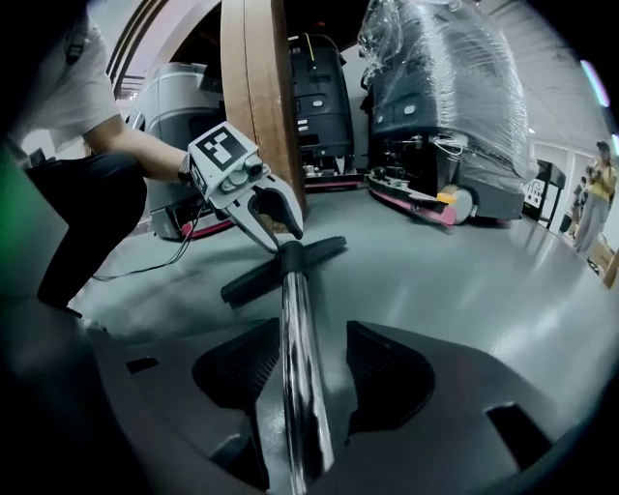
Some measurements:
Input: Looking at this photo, what's the depth of the wand at pixel (293, 290)? I need it in inches. Roughly is fine. Return JSON.
Output: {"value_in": 6}
Input: Looking at this photo, what's the depth of the surface at (218, 300)? I need it in inches. Roughly is fine. Return JSON.
Output: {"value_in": 9}
Input: Looking at this photo, what's the depth of the surface at (200, 200)? I need it in inches. Roughly is fine. Return JSON.
Output: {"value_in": 17}
Input: Looking at this photo, what's the depth of the surface at (218, 197)? I need it in inches. Roughly is fine. Return JSON.
Output: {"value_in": 7}
Input: Looking at this photo, what's the depth of the surface at (277, 381)? I need it in inches. Roughly is fine. Return JSON.
Output: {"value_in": 5}
